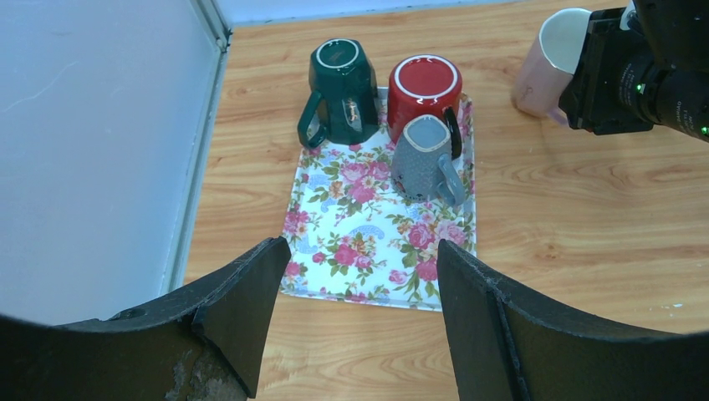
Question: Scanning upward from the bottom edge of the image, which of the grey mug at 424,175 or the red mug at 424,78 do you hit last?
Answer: the red mug

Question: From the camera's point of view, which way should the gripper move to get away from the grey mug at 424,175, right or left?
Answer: left

